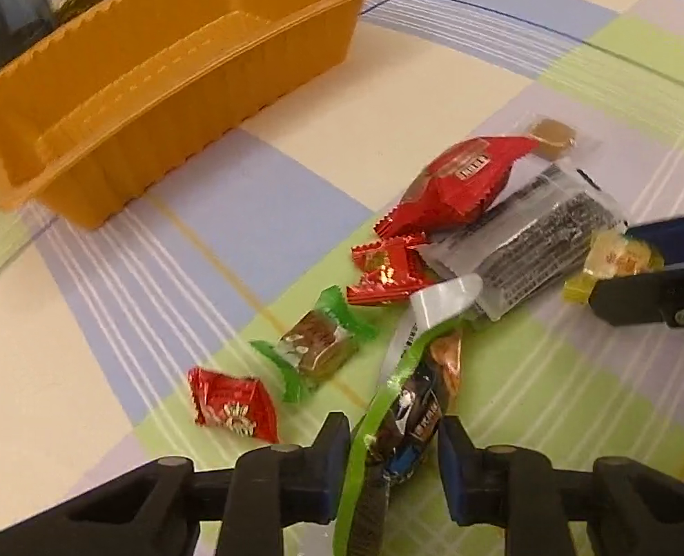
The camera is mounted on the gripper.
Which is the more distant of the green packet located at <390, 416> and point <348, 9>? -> It would be point <348, 9>.
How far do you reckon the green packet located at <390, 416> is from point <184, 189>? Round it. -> My estimate is 20 centimeters.
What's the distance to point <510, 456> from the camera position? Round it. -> That's 10 centimeters.
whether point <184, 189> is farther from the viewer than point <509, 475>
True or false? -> True
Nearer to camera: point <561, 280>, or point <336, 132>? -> That would be point <561, 280>.
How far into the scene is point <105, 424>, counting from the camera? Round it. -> Approximately 20 centimeters.
